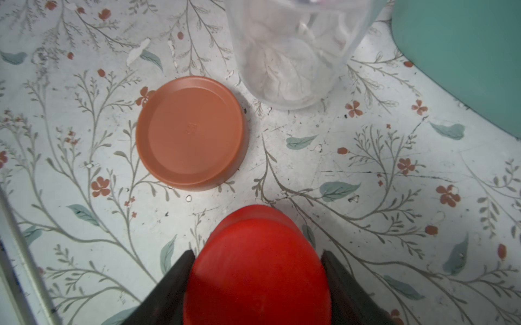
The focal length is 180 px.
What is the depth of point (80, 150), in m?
0.153
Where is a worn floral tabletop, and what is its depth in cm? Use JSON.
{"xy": [367, 174], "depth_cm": 14.5}
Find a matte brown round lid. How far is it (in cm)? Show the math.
Pixel: (191, 132)
Edge pixels: (191, 189), (193, 76)
Apparent span = sqrt((193 - 191)^2 + (189 - 76)^2) = 113 px
Physical span: about 8.1 cm
Depth = focal length * physical span / apparent span = 180 * 8.1 / 113 = 12.9 cm
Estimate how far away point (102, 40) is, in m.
0.173
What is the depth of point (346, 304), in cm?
6.8
